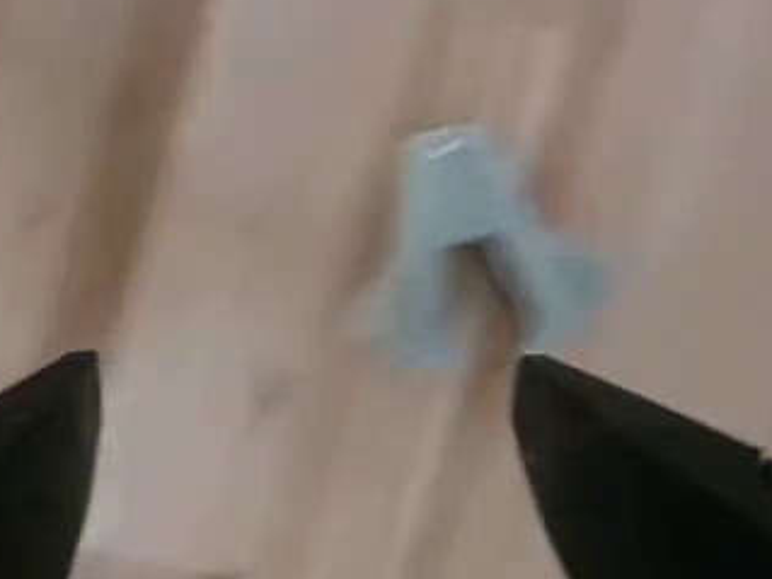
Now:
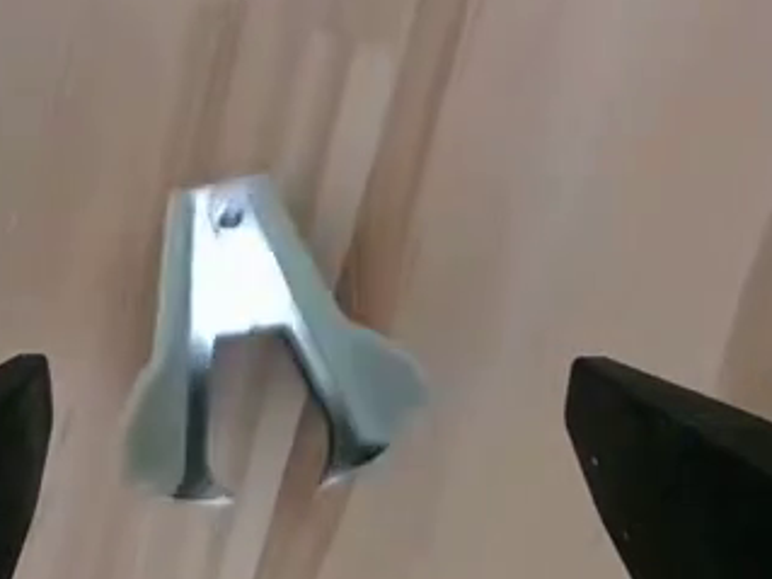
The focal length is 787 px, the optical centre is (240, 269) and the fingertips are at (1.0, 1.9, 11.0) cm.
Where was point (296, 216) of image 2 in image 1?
[498, 155]
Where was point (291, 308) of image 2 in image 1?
[500, 222]
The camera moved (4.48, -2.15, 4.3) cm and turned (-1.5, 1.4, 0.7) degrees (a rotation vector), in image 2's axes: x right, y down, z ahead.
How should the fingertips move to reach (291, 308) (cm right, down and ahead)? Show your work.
Match in image 1: (500, 222)
Lens distortion: small
With the camera's turn undone = (500, 222) rotated by (1.5, -1.4, -0.7) degrees = (479, 199)
Disparity in x = 479 - 291 = 188 px
Pixels from centre = 479 - 240 = 239 px
Depth = (focal length * move right - pixels from centre * move ahead) / disparity = (787 * 4.48 - 239 * 4.3) / 188 = (3525.76 - 1027.7) / 188 = 2498.06 / 188 = 13.3 cm
Right of the camera = (x - centre x) * depth / focal length = (291 - 240) * 13.3 / 787 = 0.9 cm
Down from the camera = (y - centre y) * depth / focal length = (308 - 269) * 13.3 / 787 = 0.7 cm
Offset = (right, down, depth) - fingertips = (0.9, 0.7, 13.3) - (1.0, 1.9, 11.0) = (-0.1, -1.2, 2.3) cm
Between the fingers? no
